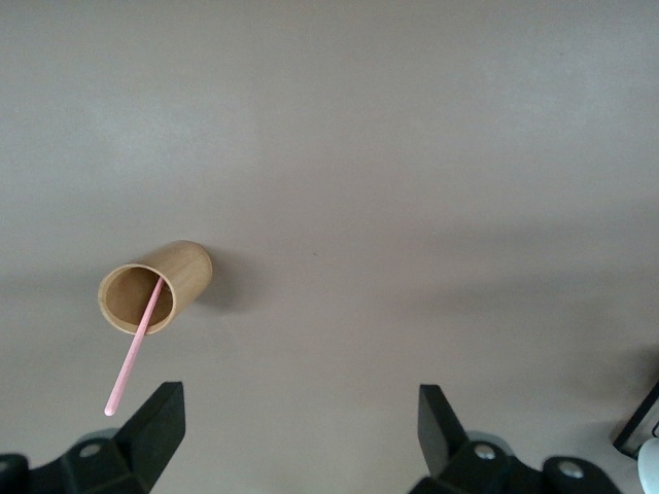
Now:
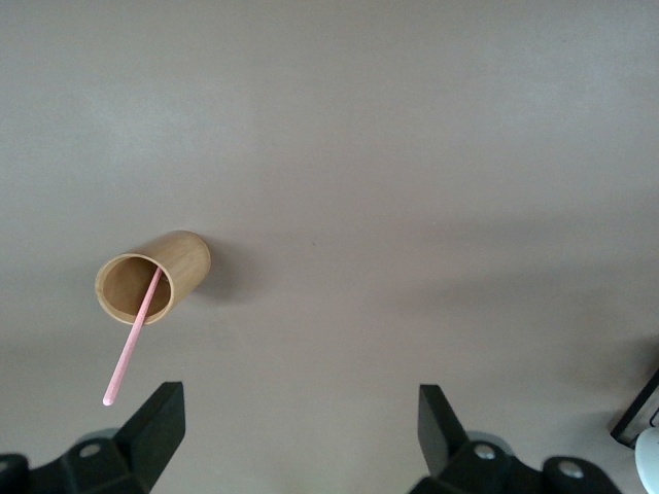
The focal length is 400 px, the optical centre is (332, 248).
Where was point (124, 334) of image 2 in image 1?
[126, 344]
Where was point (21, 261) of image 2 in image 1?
[24, 271]
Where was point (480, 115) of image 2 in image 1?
[479, 127]
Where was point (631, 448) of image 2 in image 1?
[634, 458]
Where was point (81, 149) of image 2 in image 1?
[85, 160]
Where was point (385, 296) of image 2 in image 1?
[386, 306]
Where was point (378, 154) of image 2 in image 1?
[378, 165]
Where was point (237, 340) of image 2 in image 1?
[238, 349]
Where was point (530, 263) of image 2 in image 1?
[530, 273]
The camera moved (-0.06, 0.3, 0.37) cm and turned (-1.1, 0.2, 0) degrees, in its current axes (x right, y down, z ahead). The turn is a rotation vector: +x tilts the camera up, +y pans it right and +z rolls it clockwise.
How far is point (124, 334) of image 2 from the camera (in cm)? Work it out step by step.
Same point in image 1: (126, 344)
Lens distortion: small
Corrected for the turn = (126, 344) rotated by (1.1, -0.2, 0) degrees = (125, 336)
Disparity in y = 336 - 334 = 2 px, too small to triangulate
Estimated depth: about 55.9 cm
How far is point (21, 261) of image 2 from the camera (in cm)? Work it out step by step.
Same point in image 1: (24, 271)
Lens distortion: small
Corrected for the turn = (24, 271) rotated by (1.1, -0.2, 0) degrees = (22, 263)
Disparity in y = 263 - 261 = 2 px, too small to triangulate
Estimated depth: about 53.5 cm
